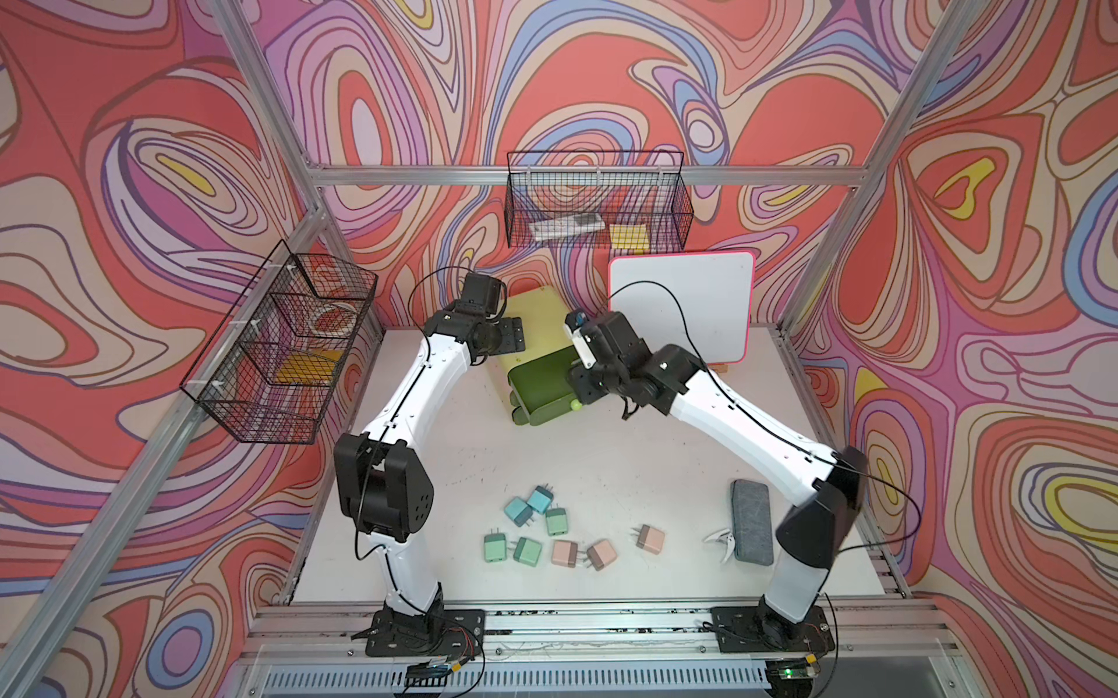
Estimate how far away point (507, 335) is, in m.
0.796
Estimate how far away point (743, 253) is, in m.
0.989
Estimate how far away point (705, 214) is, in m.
1.007
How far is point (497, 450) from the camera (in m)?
0.973
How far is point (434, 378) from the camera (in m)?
0.550
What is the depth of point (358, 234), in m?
1.027
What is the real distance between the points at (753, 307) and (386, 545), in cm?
110.8
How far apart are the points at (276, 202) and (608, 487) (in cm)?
88.3
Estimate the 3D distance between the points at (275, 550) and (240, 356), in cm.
39.6
